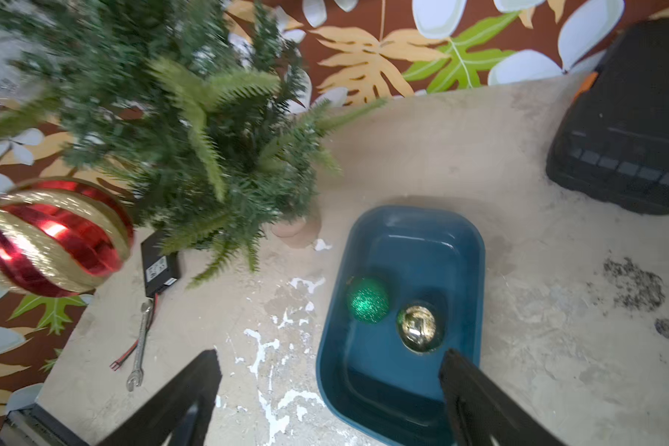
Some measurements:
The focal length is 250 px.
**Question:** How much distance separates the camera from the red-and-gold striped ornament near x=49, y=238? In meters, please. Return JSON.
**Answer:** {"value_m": 0.144}

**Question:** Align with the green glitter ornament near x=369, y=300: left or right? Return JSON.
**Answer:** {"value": "right"}

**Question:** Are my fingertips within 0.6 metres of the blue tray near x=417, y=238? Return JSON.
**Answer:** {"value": true}

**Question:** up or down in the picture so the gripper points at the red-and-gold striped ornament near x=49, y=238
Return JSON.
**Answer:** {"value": "up"}

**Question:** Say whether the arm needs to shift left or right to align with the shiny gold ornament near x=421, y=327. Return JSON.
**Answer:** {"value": "right"}

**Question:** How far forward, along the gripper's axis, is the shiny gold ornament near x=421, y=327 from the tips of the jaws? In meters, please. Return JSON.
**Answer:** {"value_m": 0.145}

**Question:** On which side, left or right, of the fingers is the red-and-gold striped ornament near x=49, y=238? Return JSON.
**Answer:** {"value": "left"}

